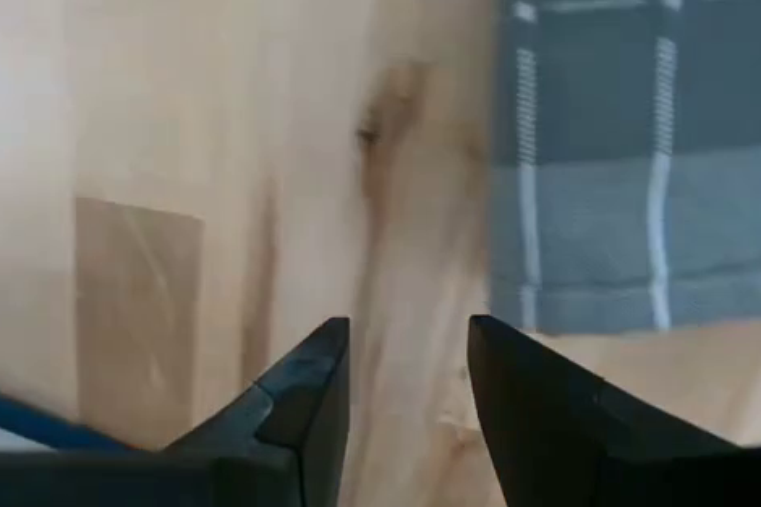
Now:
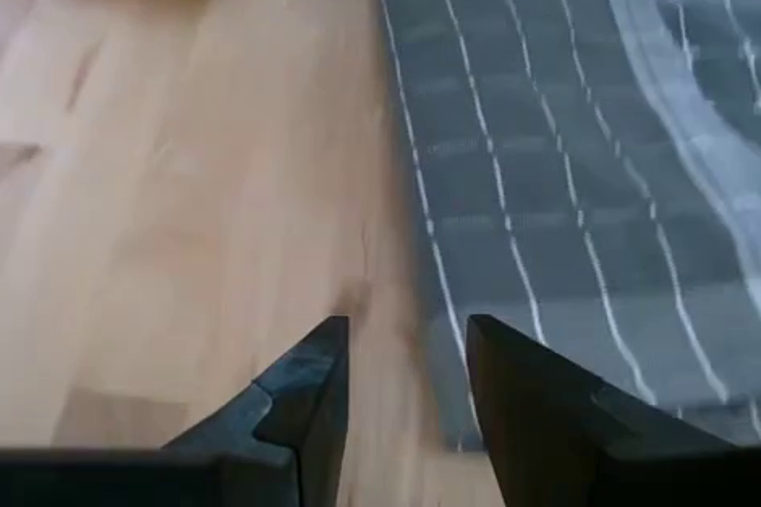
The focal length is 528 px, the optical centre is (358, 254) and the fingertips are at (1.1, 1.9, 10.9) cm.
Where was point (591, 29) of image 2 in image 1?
out of view
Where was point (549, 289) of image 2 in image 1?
[699, 134]
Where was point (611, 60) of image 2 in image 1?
out of view
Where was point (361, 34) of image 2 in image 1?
out of view
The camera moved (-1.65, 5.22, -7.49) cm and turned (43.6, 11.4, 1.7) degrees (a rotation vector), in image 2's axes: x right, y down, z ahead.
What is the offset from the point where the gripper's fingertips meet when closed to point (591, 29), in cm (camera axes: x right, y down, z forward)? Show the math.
Same point in image 1: out of view, so can't triangulate
Estimated depth ≈ 26.3 cm
Right of the camera = (x − centre x) × depth ÷ focal length = (591 − 358) × 26.3 ÷ 528 = 11.6 cm
Down from the camera = (y − centre y) × depth ÷ focal length = (29 − 254) × 26.3 ÷ 528 = -11.2 cm
Offset = (right, down, depth) − fingertips = (11.6, -11.2, 26.3) − (1.1, 1.9, 10.9) = (10.5, -13.1, 15.4) cm
Is that point where the fingertips would close? no
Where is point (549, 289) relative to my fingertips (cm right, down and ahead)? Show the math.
Same point in image 1: (699, 134)
Lens distortion: small
Without the rotation = (699, 134) rotated by (-43.6, -11.4, -1.7) degrees = (596, 550)
Parallax in y = 550 − 289 = 261 px
Pixels from centre = 550 − 254 = 296 px
Depth = (focal length × move down − pixels from centre × move ahead) ÷ parallax = (528 × 5.22 − 296 × (-7.49)) ÷ 261 = (2756.16 − (-2217.04)) ÷ 261 = 4973.2 ÷ 261 = 19.1 cm
Right of the camera = (x − centre x) × depth ÷ focal length = (549 − 358) × 19.1 ÷ 528 = 6.9 cm
Down from the camera = (y − centre y) × depth ÷ focal length = (289 − 254) × 19.1 ÷ 528 = 1.3 cm
Offset = (right, down, depth) − fingertips = (6.9, 1.3, 19.1) − (1.1, 1.9, 10.9) = (5.8, -0.6, 8.2) cm
Is that point where the fingertips would close? no
